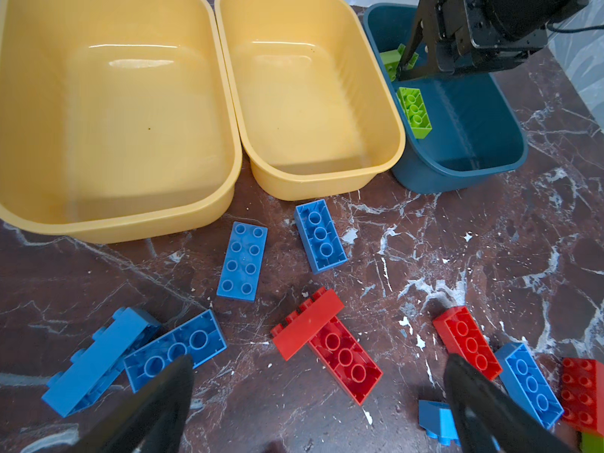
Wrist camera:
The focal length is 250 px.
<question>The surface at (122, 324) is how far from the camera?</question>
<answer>~19.0 centimetres</answer>
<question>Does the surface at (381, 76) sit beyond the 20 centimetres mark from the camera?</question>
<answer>Yes</answer>
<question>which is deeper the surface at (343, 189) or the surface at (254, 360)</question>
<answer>The surface at (343, 189)</answer>
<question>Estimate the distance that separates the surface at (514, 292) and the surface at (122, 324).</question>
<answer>~39.7 centimetres</answer>
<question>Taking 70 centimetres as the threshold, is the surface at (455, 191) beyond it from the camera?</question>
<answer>No</answer>
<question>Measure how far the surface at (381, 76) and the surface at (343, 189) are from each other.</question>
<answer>~12.5 centimetres</answer>
